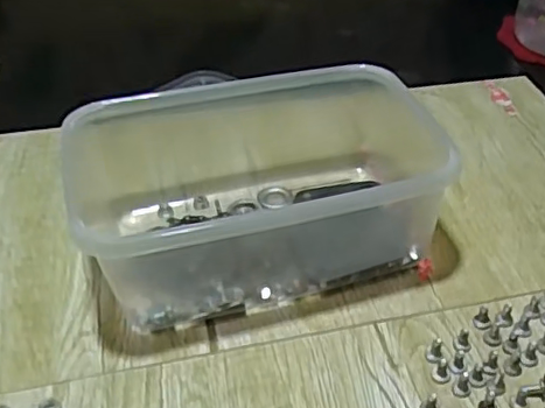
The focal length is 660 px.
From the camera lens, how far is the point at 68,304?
1.520ft

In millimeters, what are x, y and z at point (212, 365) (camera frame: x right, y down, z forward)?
(-35, 101, 413)

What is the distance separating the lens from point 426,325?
0.424 metres

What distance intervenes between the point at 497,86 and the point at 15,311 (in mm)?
484

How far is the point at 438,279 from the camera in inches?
17.87

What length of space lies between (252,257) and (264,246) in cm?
1.2

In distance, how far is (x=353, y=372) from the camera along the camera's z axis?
39.9cm

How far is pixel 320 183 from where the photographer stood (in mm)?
546

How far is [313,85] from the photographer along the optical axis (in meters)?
0.525

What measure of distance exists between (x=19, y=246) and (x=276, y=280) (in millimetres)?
196

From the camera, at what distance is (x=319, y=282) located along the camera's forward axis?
1.486 feet

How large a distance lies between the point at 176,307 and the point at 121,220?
111mm

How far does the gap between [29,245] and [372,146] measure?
280mm

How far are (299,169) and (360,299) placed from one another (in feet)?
0.503

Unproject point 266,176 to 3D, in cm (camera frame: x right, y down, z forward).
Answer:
(-0.2, -2.2, 55.7)

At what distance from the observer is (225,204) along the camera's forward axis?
52.1 cm

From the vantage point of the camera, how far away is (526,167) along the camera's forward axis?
0.549 meters

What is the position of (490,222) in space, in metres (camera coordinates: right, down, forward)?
(0.173, 0.014, 0.497)
